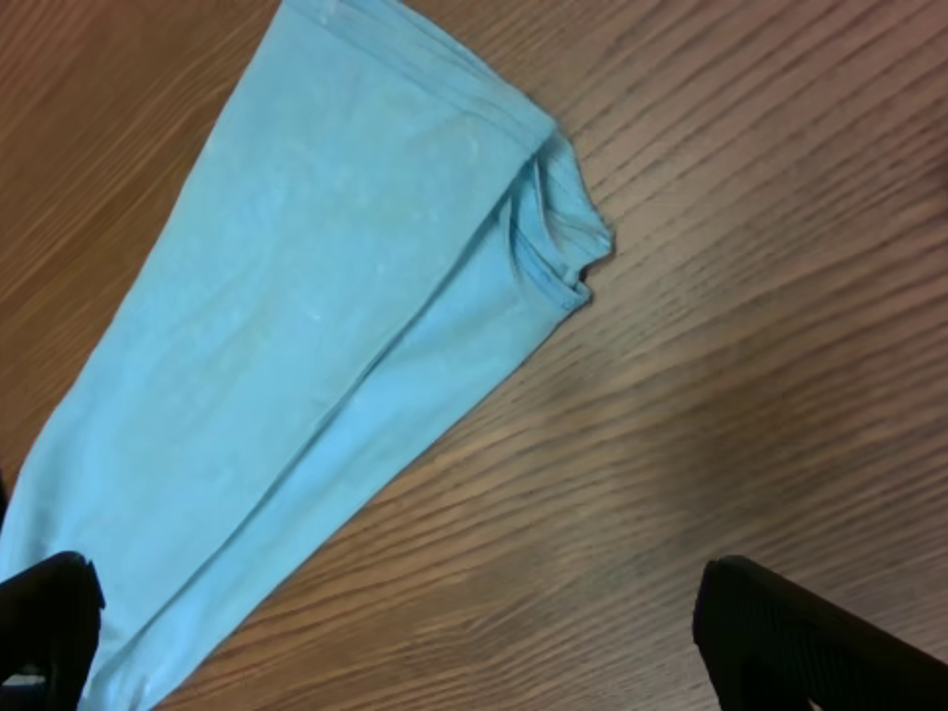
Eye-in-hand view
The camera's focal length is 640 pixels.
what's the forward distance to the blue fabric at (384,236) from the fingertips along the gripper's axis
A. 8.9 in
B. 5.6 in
A. 8.9 in
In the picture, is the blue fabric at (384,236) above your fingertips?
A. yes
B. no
A. yes
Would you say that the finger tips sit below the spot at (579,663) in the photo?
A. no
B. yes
A. no
